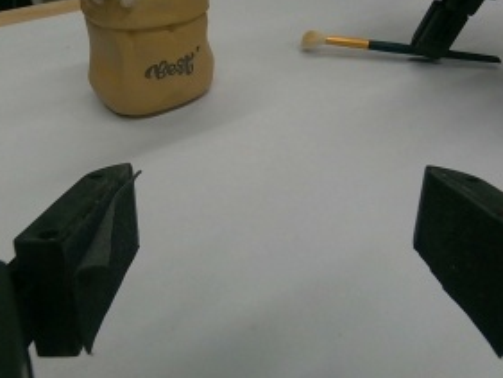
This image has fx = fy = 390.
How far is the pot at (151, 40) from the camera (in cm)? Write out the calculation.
True size: about 7.1 cm
Edges: (90, 38), (206, 31)
Size in pixels = sqrt((206 - 90)^2 + (38 - 31)^2) = 116 px
Depth = focal length * true size / size in pixels = 390 * 7.1 / 116 = 23.9 cm
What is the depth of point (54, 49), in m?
0.330
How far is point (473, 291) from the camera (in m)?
0.080
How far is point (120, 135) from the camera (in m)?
0.247
